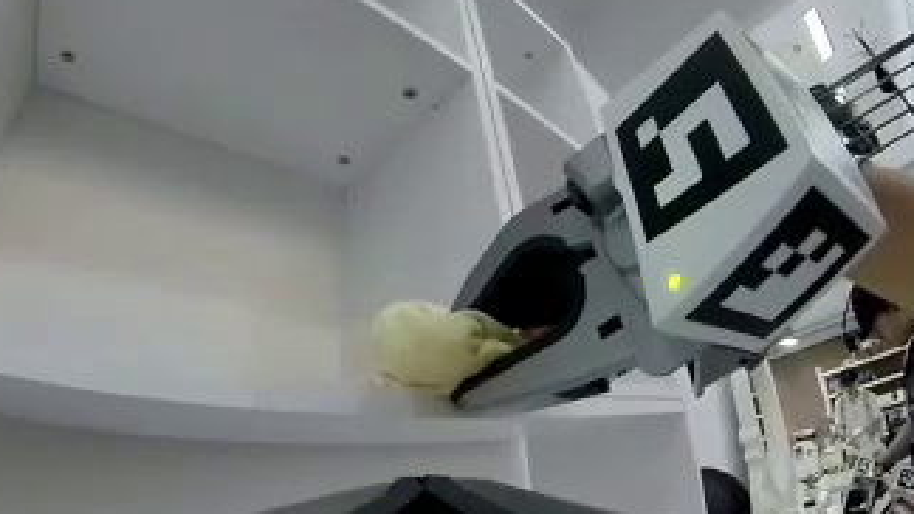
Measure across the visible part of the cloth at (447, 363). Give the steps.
Real size ≈ 4.6 cm
Opposite edges: (438, 396), (463, 309)
Size in pixels = √((463 - 438)² + (396 - 309)²) = 91 px
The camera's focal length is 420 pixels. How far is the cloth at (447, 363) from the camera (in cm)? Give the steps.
Distance = focal length · real size / size in pixels = 420 · 4.6 / 91 = 21.2 cm
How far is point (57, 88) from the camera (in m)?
0.345
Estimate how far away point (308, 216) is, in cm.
50.6
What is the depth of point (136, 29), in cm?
31.0
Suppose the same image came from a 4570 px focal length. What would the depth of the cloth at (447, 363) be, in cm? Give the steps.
Distance = focal length · real size / size in pixels = 4570 · 4.6 / 91 = 231.0 cm
